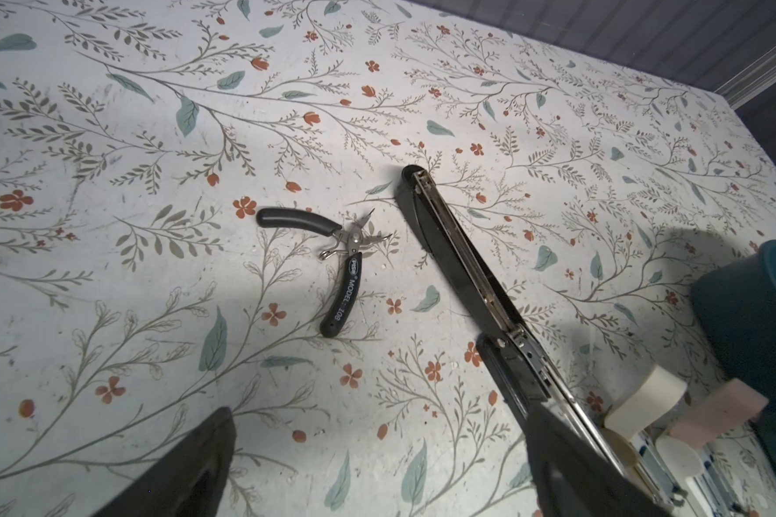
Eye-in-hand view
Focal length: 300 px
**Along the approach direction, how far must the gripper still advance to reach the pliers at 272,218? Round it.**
14 centimetres

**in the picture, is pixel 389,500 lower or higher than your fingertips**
lower

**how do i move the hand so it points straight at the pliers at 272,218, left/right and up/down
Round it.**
7 centimetres to the left, then 2 centimetres up

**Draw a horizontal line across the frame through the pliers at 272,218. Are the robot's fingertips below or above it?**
below

